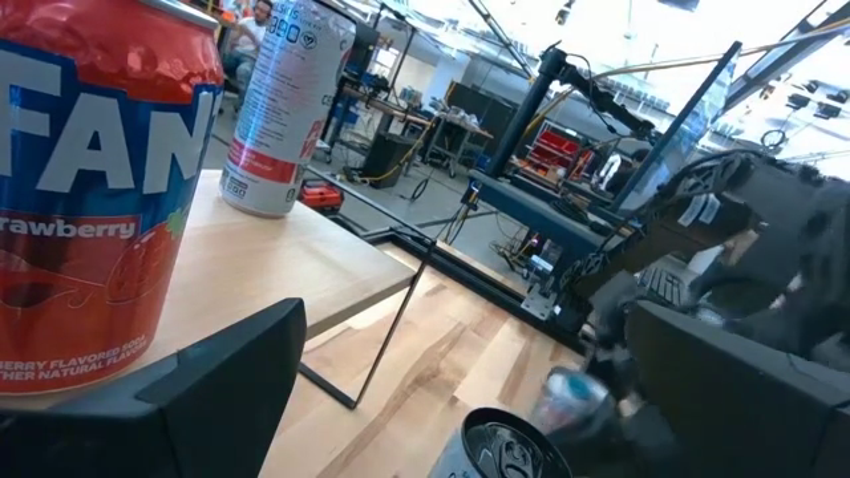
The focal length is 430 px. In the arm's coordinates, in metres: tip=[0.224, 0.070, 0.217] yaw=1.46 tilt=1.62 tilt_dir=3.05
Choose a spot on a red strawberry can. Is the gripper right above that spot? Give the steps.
Red strawberry can: pixel (93, 199)
Going straight down, the gripper lands: below the picture
Error right in the picture ≈ -0.101 m
Error up in the picture ≈ 0.012 m
Picture right, in the arm's axes = (cos(yaw), sin(yaw)) = (cos(1.46), sin(1.46)) = (0.111, 0.994)
Picture up, in the arm's axes = (-sin(yaw), cos(yaw)) = (-0.994, 0.111)
Move = error right × picture right + error up × picture up = -0.101 × (0.111, 0.994) + 0.012 × (-0.994, 0.111) = (-0.023, -0.099) m
Target = tip + move = (0.224, 0.070) + (-0.023, -0.099) = (0.201, -0.029) m
Length of the move = √((-0.023)² + (-0.099)²) = 0.102 m
Lined up (within 0.02 m)? 0.102 ≥ 0.02, so no
